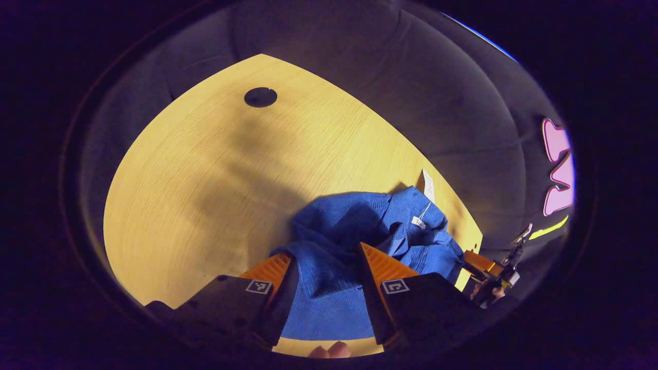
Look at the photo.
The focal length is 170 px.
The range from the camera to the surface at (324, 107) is 28.2 cm.
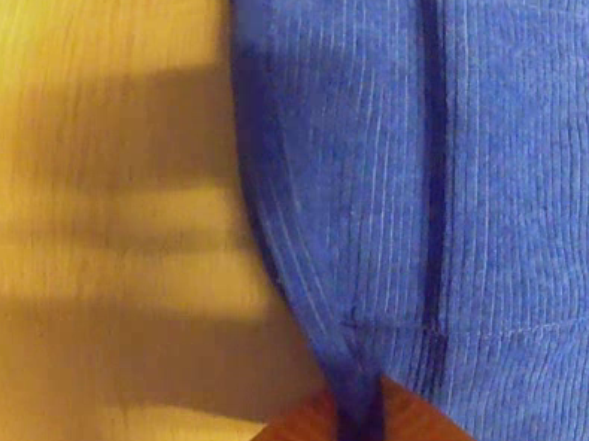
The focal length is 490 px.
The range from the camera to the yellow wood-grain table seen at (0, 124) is 14.9 cm.
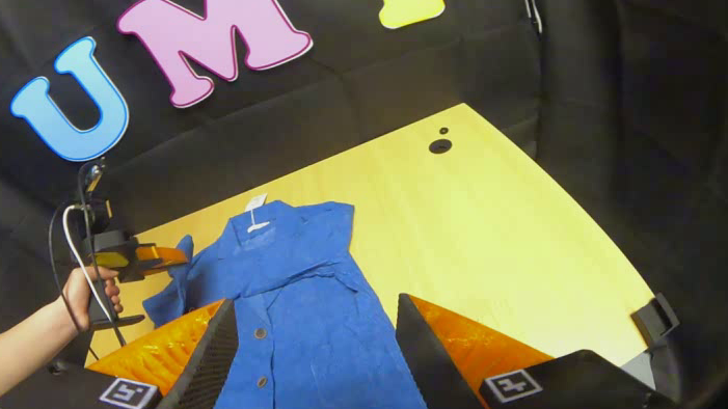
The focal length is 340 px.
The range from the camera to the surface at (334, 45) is 65.1 cm.
